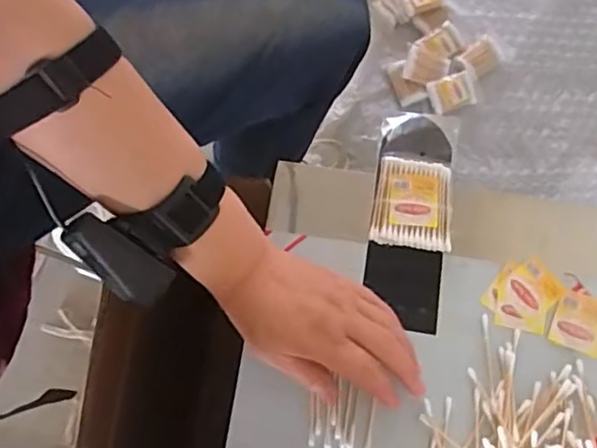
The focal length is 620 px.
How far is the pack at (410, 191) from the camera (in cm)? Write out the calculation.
Edges: (425, 115), (409, 248)
Real span: about 11.1 cm
Span in pixels = sqrt((425 - 409)^2 + (248 - 115)^2) = 134 px
Depth = focal length * real span / span in pixels = 620 * 11.1 / 134 = 51.4 cm
